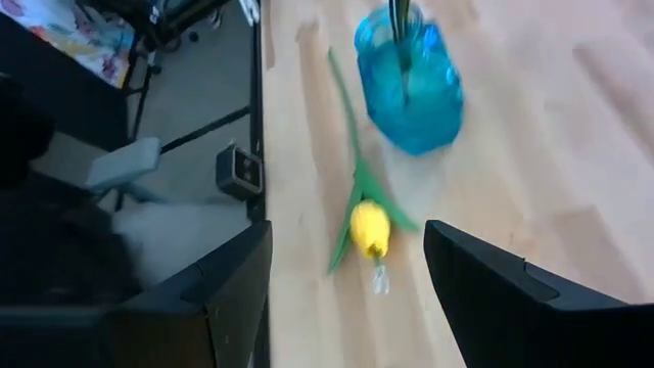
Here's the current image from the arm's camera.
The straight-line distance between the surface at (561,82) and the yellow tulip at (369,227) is 20 centimeters.
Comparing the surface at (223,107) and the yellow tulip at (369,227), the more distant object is the surface at (223,107).
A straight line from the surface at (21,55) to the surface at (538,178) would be 257 centimeters long.
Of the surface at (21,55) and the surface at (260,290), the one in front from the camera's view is the surface at (260,290).
